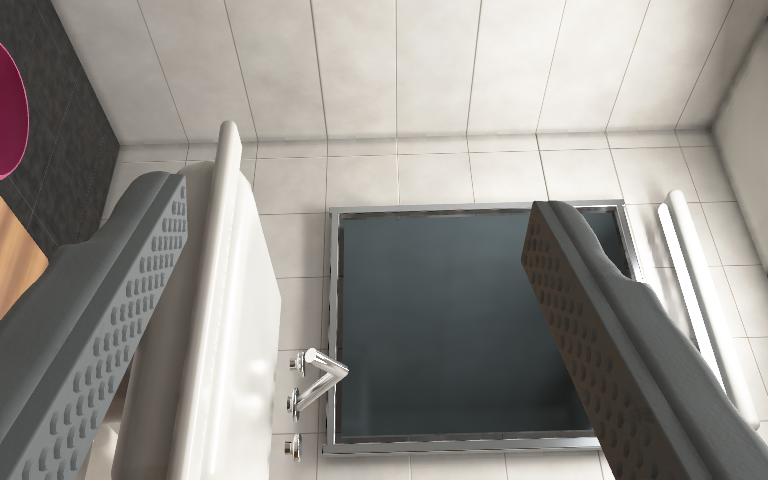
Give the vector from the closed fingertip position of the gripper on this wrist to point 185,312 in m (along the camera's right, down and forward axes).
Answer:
(-0.298, 0.116, 0.908)

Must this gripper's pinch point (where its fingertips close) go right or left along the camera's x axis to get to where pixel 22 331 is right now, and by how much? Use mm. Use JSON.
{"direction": "left", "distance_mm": 47}

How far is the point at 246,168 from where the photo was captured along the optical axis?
296.1 centimetres

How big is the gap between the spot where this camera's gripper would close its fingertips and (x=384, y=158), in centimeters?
283.1

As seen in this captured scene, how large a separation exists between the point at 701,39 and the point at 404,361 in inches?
64.49

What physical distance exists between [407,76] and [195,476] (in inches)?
82.44

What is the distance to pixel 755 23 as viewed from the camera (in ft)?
8.49

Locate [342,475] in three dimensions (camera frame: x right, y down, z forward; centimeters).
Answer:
(-13.1, 74.4, 222.4)

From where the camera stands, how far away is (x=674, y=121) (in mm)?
3002

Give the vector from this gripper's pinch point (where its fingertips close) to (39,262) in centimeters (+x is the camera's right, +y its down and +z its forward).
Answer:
(-33.2, 2.7, 52.3)

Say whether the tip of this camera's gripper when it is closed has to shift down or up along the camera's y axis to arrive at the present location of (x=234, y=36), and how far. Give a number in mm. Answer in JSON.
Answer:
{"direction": "up", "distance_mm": 743}

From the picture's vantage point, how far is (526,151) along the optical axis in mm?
2986

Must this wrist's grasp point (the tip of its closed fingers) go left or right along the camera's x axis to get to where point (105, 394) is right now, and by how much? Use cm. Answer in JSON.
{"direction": "left", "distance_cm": 3.8}

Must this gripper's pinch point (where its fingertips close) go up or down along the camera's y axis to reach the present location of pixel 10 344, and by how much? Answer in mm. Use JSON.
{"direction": "down", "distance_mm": 20}

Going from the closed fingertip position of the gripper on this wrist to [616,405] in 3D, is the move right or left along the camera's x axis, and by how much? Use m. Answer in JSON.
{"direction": "right", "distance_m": 0.043}

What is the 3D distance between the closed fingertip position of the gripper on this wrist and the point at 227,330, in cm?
97.1

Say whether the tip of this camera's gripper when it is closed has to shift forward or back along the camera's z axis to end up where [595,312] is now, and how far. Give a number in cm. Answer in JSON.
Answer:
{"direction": "back", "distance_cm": 4.4}

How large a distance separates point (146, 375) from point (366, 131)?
83.18 inches

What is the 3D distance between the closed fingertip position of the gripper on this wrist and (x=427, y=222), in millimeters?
2567

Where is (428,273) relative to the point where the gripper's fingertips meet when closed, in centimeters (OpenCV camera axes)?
(17.0, 12.9, 242.7)
